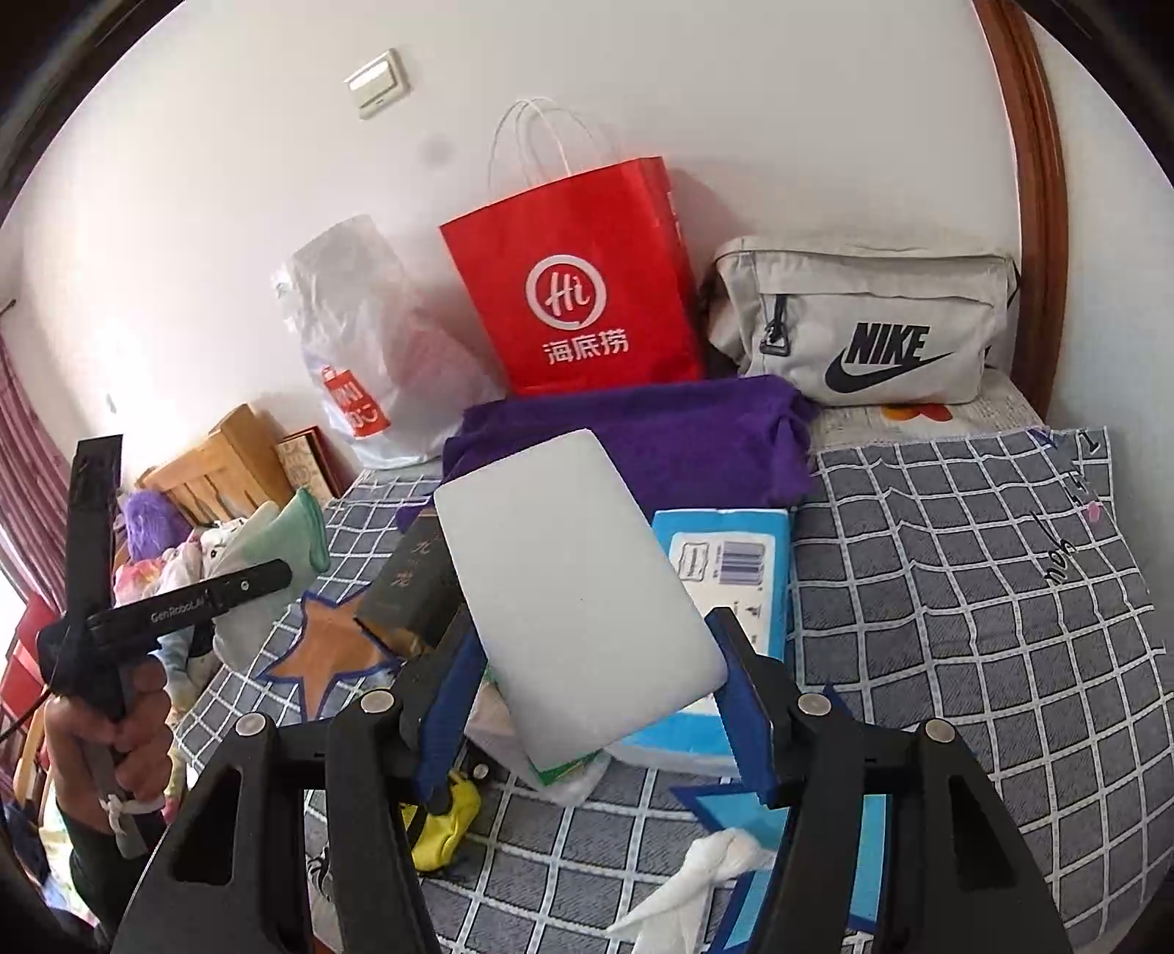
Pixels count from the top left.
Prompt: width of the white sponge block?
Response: 48 millimeters.

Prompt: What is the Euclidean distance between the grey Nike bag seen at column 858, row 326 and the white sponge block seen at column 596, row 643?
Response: 411 millimeters.

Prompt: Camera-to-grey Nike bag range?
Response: 358 millimeters.

